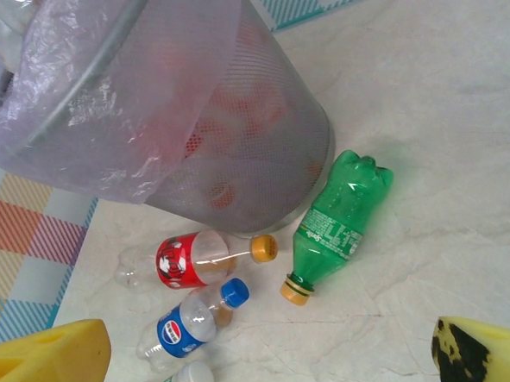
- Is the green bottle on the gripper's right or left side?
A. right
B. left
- A. right
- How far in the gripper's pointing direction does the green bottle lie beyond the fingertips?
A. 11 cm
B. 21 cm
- B. 21 cm
